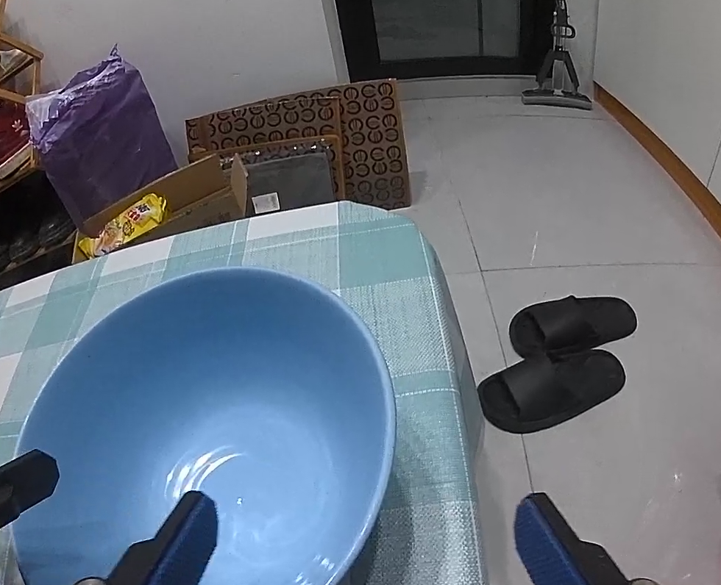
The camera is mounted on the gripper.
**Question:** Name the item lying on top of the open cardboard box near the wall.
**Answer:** a shiny yellow packet

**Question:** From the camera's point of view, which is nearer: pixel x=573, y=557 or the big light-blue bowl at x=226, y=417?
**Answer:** pixel x=573, y=557

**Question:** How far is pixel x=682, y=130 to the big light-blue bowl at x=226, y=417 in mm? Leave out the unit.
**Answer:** 1379

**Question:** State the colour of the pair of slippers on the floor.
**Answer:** black

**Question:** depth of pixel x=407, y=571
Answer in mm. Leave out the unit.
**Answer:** 175

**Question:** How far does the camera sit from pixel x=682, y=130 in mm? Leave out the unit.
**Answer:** 1005

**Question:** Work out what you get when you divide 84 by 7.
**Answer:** Dividing 84 by 7 gives 12.

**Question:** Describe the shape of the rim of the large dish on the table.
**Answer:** round

